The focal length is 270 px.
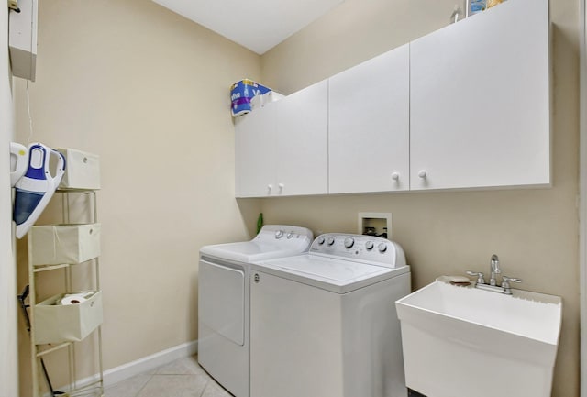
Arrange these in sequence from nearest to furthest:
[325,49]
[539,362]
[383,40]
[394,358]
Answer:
[539,362] → [394,358] → [383,40] → [325,49]

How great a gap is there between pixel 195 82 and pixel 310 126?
1.13m

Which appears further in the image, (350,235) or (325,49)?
(325,49)

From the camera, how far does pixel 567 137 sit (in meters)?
1.20

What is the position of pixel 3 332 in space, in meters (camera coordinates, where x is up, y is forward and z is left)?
(-0.40, 0.81, 0.86)

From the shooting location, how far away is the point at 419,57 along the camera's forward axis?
4.54ft

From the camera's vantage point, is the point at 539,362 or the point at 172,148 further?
the point at 172,148

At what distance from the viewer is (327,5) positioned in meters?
2.13

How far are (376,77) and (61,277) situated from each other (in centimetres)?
224

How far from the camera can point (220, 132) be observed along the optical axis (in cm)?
247

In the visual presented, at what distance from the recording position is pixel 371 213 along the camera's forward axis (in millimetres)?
1907

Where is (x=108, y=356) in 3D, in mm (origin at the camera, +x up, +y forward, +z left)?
(-1070, 1858, 1253)

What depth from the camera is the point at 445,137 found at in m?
1.29

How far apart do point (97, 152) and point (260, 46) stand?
1746 millimetres

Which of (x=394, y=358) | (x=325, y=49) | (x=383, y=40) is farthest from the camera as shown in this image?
(x=325, y=49)

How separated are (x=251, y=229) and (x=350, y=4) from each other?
6.77ft

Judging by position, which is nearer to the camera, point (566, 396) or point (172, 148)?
point (566, 396)

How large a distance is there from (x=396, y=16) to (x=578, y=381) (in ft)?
7.04

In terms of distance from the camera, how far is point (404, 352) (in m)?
1.19

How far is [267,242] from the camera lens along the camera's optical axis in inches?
92.4

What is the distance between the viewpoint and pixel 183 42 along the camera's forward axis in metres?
2.24

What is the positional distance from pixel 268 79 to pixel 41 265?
229 centimetres

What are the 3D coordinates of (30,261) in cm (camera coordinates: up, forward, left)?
(-32, 138, 132)
